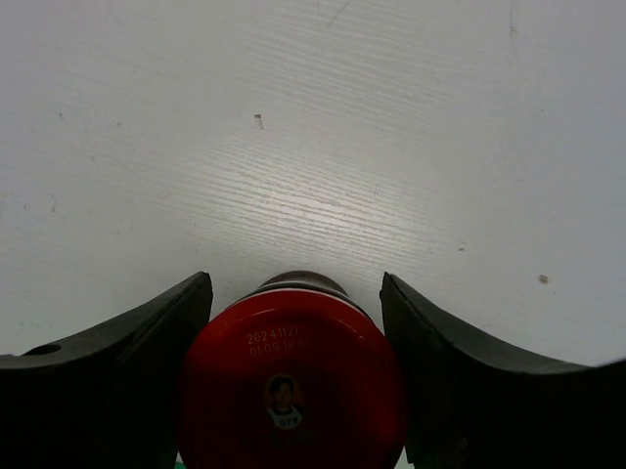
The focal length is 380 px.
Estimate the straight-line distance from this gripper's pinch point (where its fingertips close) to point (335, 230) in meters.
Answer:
0.093

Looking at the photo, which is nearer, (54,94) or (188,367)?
(188,367)

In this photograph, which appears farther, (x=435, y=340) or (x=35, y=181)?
(x=35, y=181)

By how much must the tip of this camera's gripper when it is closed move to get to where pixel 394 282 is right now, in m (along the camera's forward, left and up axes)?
(-0.018, -0.034, 0.002)

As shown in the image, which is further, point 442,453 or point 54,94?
point 54,94

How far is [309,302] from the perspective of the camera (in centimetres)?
10.5

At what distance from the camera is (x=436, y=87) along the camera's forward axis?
0.242 m

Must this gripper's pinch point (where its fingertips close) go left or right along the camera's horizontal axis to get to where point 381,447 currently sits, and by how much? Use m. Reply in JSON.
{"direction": "right", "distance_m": 0.025}

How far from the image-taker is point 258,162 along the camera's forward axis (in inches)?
9.34

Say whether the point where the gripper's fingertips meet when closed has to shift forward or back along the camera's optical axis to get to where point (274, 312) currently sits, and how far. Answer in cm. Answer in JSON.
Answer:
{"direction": "back", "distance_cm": 4.6}

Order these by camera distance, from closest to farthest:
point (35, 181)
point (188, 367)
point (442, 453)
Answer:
1. point (442, 453)
2. point (188, 367)
3. point (35, 181)

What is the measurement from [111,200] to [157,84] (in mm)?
78

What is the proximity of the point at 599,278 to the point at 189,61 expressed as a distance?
11.54 inches

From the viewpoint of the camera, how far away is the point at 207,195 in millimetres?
236

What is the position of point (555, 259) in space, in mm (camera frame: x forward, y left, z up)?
(240, -153, -12)

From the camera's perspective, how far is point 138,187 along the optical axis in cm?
23.5

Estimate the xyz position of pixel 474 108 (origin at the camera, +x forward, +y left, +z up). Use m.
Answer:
(0.242, -0.103, 0.084)

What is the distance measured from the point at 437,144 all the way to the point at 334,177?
2.71 inches

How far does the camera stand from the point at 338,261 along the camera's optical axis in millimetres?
237

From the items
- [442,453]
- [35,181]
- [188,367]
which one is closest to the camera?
[442,453]

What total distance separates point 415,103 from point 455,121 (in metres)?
0.028

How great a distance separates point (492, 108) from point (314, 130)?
11.4 centimetres

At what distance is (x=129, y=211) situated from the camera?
0.235 m

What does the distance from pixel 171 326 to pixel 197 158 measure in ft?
0.511

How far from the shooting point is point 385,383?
0.337 feet

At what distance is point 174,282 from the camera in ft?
0.768

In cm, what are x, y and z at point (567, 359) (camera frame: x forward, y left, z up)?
(23.8, -16.0, -7.5)
